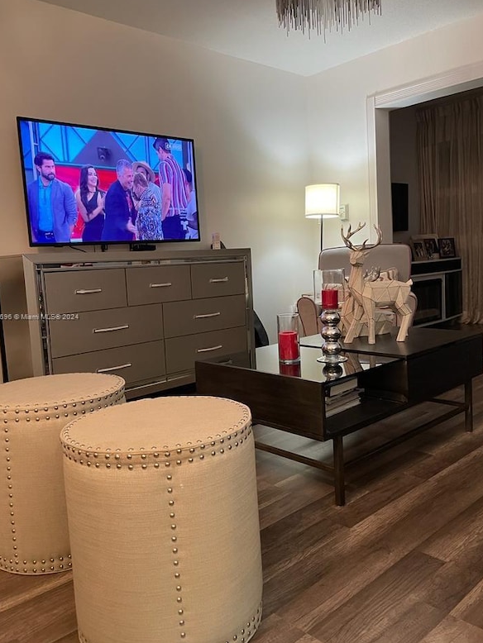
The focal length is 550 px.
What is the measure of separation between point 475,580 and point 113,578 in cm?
95

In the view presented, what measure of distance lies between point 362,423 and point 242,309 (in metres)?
1.98

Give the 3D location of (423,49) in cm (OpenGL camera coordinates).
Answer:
(140, 209, -424)

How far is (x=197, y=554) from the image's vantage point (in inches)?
45.8

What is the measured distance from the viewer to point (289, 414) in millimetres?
1992

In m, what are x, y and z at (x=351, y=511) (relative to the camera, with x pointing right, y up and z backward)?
(0.38, -0.65, -1.90)

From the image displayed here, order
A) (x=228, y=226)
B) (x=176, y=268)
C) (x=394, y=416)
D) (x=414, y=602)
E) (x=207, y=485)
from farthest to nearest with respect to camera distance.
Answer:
(x=228, y=226), (x=176, y=268), (x=394, y=416), (x=414, y=602), (x=207, y=485)

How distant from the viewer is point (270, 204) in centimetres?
482

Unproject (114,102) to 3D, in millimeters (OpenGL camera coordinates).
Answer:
(-865, 1490, -3753)

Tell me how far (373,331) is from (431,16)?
270 cm

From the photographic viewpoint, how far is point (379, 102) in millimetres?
4580

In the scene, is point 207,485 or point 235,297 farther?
point 235,297

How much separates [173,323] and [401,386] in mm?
1668

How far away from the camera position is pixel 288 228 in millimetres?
4993

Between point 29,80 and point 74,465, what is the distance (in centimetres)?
294

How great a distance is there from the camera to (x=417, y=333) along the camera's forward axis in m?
2.71

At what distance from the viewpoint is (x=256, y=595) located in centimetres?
130

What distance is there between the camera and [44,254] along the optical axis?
2.85 m

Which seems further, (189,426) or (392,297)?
(392,297)

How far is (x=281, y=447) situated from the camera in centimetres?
252

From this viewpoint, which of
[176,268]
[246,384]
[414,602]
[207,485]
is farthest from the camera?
[176,268]

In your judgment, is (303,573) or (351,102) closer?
(303,573)

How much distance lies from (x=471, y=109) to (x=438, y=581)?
5753 mm
